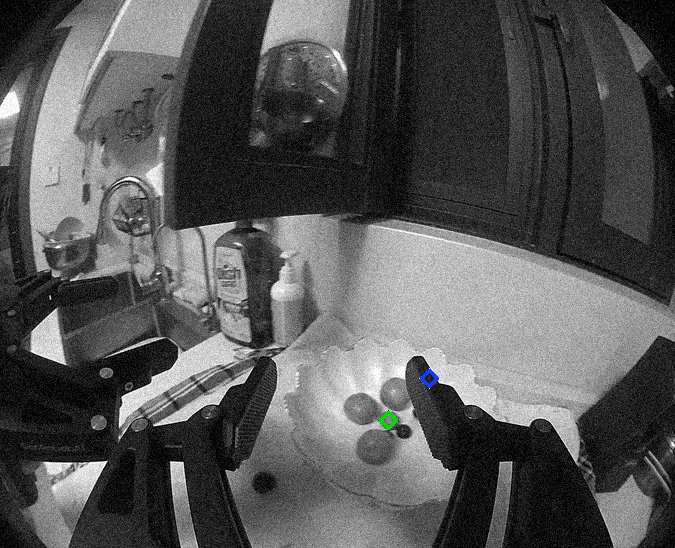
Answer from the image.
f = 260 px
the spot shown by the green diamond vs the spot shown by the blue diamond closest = The spot shown by the blue diamond
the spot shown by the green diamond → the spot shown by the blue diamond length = 26 centimetres
